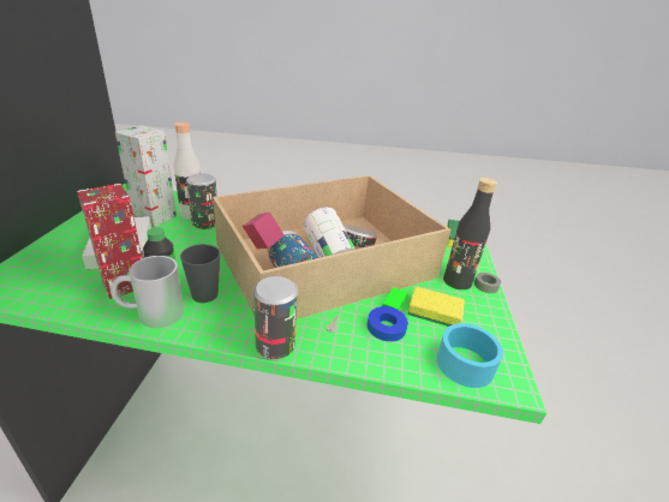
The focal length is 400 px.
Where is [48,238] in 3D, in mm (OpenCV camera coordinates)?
(-641, -28, 865)

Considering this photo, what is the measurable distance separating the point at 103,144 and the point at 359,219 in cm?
70.5

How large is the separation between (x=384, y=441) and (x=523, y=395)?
80.7 cm

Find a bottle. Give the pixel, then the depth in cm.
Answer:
(470, 239), 77.3 cm

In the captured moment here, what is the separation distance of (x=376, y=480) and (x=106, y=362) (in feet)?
2.910

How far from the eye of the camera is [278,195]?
0.907 m

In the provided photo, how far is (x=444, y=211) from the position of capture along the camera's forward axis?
280.5 centimetres

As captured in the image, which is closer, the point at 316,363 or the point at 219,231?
the point at 316,363

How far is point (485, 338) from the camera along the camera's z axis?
0.663 meters

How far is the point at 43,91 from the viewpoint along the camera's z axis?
0.813m

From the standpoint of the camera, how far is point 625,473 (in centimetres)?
130.2

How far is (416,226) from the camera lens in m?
0.884

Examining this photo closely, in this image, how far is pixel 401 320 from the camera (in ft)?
2.341

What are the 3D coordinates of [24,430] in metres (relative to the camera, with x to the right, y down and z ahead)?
(-0.722, 0.418, 0.906)

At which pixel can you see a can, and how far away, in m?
(360, 235), 0.868 m

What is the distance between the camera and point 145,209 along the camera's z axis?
924mm

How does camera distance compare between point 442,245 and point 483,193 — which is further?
point 442,245

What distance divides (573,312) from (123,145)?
6.688 feet

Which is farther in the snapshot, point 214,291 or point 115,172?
point 115,172
